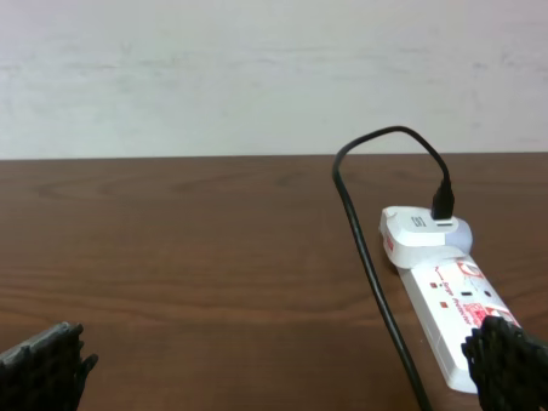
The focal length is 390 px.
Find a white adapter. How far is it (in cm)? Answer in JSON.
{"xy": [454, 296], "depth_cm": 30.5}
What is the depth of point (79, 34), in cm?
52.1
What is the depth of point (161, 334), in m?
0.317
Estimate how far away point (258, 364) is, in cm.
28.8
